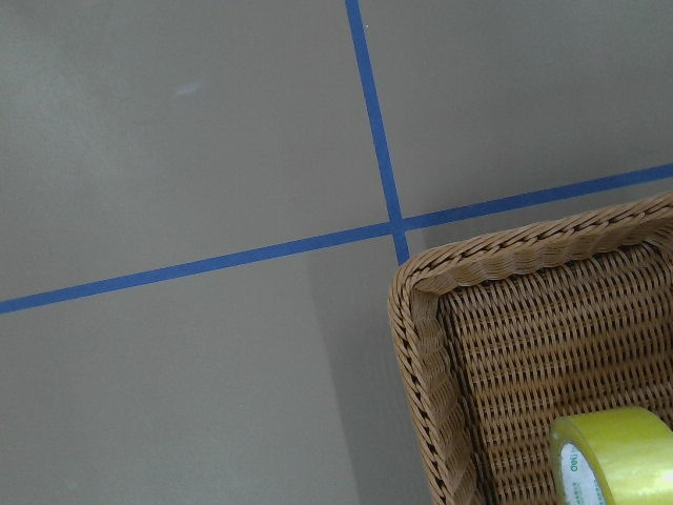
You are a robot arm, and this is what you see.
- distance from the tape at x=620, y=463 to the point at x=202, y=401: 29.6 cm
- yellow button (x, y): not visible
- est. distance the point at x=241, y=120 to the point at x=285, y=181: 6.1 cm
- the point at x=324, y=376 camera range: 39.0 cm
